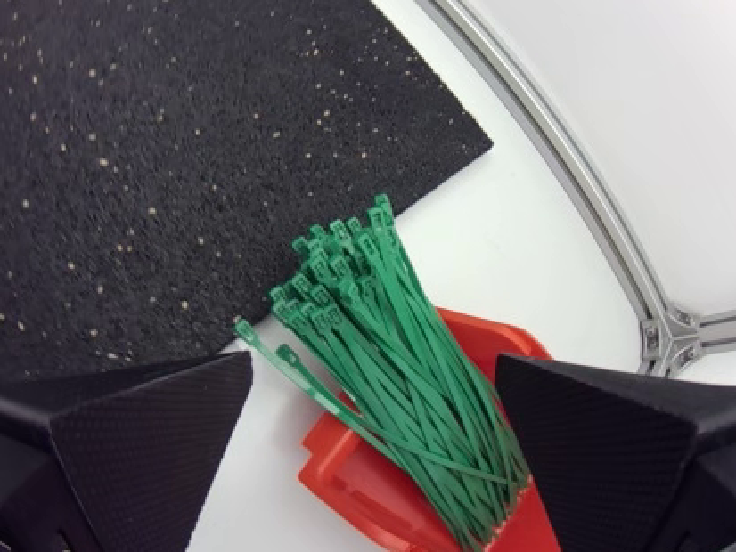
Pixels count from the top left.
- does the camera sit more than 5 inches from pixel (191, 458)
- Nope
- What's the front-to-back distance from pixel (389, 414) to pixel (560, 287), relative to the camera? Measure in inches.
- I'd say 7.2 inches.
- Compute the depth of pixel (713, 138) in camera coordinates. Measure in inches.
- Pixel (713, 138) sits about 11.8 inches away.
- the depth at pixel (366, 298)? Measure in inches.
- Roughly 8.7 inches from the viewpoint.
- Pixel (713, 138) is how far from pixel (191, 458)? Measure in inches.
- Around 19.9 inches, point to point.
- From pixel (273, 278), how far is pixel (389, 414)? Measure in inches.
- Estimated: 4.9 inches.
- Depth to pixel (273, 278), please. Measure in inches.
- I'd estimate 11.2 inches.
